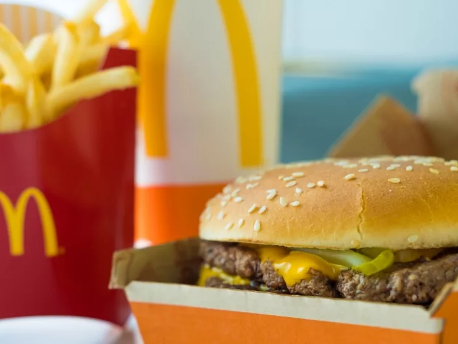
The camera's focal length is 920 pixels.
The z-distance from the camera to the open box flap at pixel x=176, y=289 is 32.4 centimetres.
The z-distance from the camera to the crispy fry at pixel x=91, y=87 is 38.2 centimetres.
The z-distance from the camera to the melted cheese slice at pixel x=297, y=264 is 33.1 centimetres.
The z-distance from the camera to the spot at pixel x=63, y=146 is 37.8 centimetres.
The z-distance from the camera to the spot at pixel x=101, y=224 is 39.1 centimetres.
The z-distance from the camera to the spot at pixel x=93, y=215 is 38.9 centimetres.
